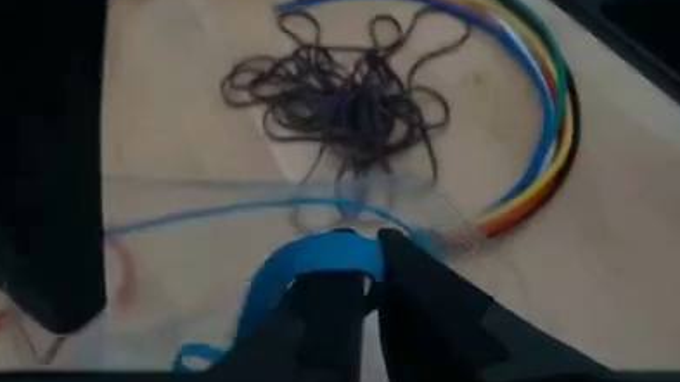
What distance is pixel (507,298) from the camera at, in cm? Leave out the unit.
29.3
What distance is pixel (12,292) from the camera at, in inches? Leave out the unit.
4.5
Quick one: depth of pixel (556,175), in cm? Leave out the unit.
32.5
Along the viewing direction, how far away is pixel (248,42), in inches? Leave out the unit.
16.5
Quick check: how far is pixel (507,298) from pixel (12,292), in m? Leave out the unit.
0.237
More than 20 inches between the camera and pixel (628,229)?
no
